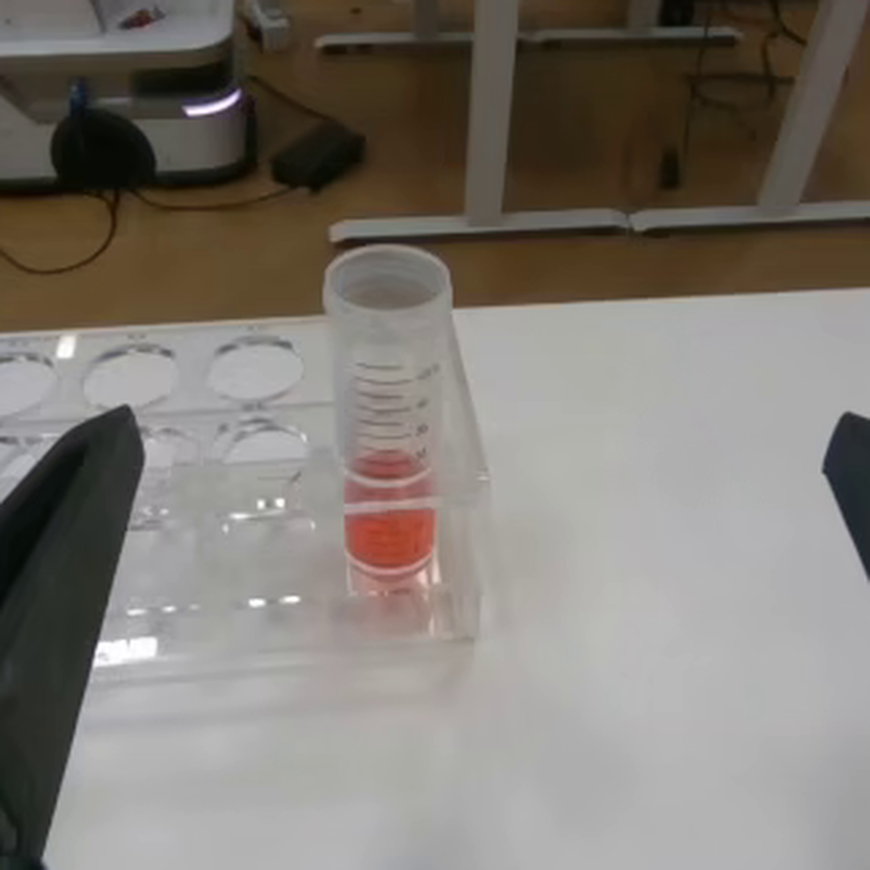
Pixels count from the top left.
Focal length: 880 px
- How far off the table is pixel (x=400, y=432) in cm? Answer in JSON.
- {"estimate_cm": 8.1}
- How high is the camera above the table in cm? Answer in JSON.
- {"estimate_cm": 23.7}
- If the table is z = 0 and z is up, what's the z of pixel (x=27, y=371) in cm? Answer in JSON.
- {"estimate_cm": 6.3}
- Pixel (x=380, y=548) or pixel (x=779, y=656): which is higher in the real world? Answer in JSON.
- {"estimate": "pixel (x=380, y=548)"}
